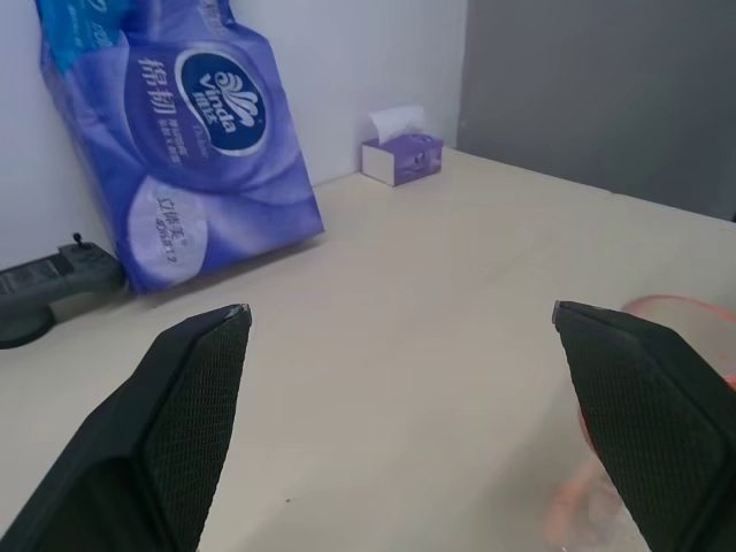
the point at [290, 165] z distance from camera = 22 in
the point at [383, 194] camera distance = 30 in
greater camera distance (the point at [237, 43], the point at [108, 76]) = the point at [237, 43]
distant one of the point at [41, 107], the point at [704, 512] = the point at [41, 107]
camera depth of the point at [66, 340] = 18 in
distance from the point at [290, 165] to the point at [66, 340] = 12 in
